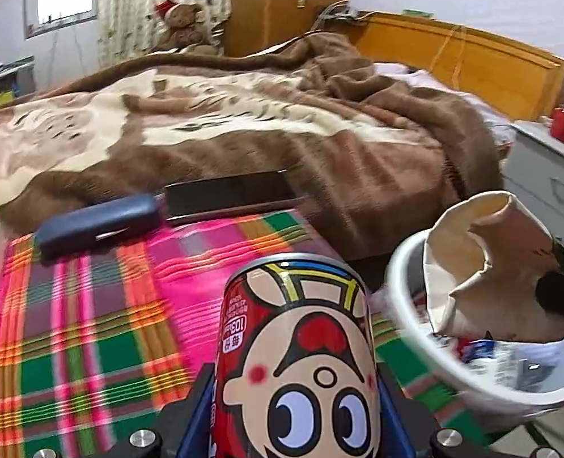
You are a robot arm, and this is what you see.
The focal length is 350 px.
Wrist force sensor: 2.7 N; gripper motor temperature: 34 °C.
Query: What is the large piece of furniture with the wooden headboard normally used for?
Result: Sleeping or resting
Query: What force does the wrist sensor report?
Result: 2.7 N
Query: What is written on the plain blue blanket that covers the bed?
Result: The blanket is brown and cream, not plain blue.
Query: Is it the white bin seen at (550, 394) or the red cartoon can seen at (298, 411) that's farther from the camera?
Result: The white bin.
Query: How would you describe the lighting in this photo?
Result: The room is lit evenly enough for the main objects to be seen clearly.
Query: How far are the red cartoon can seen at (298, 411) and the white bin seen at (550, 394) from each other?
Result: 0.255 meters.
